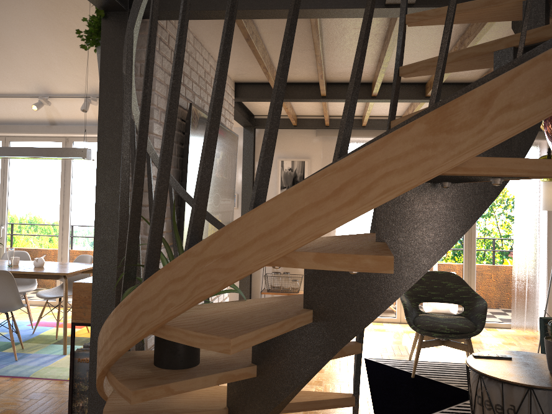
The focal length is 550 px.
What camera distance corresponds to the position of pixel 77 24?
5.84m

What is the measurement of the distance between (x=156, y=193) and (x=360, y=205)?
26.7 inches

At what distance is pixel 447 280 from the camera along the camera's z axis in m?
5.27

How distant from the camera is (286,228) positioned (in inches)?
50.9

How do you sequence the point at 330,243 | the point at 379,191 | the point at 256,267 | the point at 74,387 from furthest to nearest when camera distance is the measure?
the point at 74,387
the point at 330,243
the point at 256,267
the point at 379,191

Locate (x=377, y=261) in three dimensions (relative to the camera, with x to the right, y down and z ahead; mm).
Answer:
(230, 122, 1257)

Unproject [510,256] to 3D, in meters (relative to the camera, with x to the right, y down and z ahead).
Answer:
(2.84, 0.60, 6.68)

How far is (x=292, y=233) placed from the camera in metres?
1.29

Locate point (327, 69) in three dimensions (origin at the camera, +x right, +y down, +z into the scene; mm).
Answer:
(403, -1073, 4262)

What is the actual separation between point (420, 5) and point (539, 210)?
4.73m

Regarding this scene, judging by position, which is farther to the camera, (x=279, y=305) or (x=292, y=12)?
(x=279, y=305)

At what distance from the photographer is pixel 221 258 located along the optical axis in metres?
1.37

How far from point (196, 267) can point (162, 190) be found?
13.4 inches

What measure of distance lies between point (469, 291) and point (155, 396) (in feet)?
13.4

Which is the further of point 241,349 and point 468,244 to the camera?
point 468,244

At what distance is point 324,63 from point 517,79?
2.86 metres

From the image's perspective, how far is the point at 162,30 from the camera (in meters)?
2.79

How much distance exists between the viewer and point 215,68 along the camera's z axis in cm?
400

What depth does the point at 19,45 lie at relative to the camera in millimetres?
6124

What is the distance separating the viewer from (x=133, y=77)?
6.95ft

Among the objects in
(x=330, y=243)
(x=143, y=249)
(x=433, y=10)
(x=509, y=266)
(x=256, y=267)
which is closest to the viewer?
(x=256, y=267)

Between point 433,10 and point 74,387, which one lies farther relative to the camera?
point 74,387

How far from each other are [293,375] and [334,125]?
502cm
